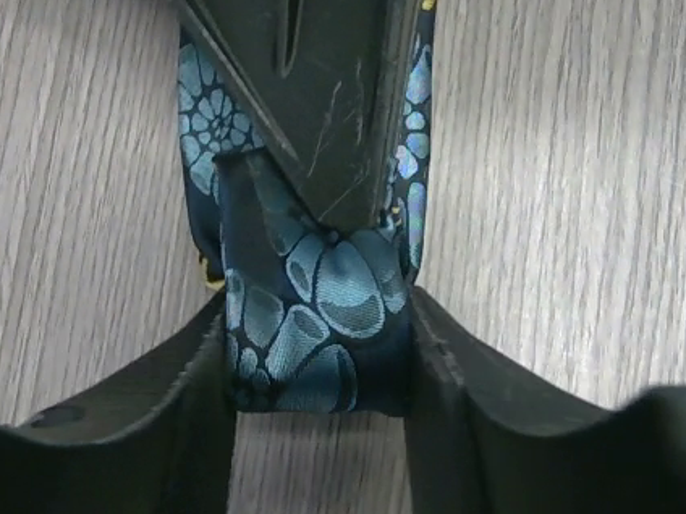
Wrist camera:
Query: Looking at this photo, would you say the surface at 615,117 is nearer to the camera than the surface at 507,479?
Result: No
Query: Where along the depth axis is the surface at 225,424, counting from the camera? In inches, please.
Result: 3.9in
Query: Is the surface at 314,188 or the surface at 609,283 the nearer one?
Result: The surface at 314,188
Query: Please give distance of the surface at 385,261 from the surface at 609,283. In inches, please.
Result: 2.5in
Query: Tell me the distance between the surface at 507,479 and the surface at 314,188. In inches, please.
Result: 2.9in
